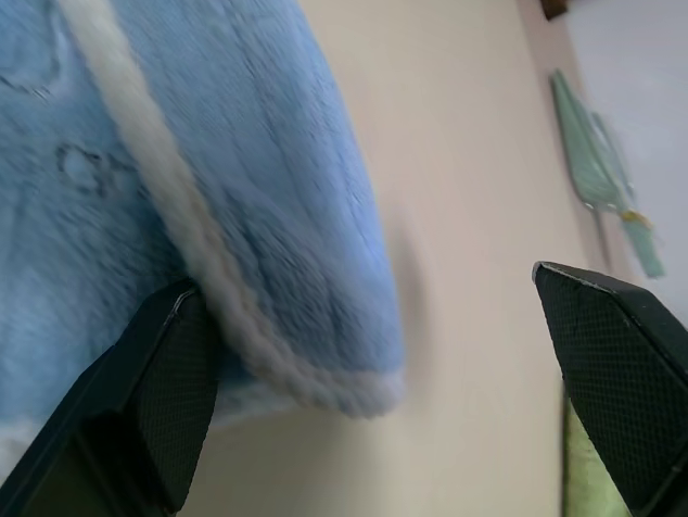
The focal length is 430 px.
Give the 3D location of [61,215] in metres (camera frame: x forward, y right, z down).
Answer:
(0.073, -0.049, -0.007)

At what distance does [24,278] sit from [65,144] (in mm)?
24

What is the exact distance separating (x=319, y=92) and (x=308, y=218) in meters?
0.041

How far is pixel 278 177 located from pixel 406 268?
0.077 meters

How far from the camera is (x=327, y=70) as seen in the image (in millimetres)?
124

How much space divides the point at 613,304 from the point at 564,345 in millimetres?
20

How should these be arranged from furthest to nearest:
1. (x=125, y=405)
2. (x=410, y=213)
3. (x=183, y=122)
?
(x=410, y=213)
(x=183, y=122)
(x=125, y=405)

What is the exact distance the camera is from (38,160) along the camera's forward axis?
7.2 centimetres

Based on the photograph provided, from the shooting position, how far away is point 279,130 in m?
0.105

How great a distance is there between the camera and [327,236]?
102 mm

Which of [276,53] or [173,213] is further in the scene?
[276,53]

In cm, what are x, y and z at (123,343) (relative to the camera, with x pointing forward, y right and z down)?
(6.3, -3.3, 1.3)

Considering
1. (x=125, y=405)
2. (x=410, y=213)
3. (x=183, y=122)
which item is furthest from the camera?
(x=410, y=213)

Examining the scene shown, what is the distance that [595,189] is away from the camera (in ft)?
1.403

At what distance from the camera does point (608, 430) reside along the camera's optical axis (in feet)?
0.243

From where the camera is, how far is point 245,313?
7.8 cm

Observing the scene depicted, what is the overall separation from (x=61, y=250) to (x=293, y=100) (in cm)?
6.5

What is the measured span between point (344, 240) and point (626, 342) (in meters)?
0.062

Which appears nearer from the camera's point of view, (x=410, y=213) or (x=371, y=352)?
(x=371, y=352)

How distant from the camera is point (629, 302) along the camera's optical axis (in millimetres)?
71

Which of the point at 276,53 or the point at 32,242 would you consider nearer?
the point at 32,242

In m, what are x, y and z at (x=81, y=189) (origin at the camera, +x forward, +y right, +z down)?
(0.075, -0.047, -0.012)

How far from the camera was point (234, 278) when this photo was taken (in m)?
0.077
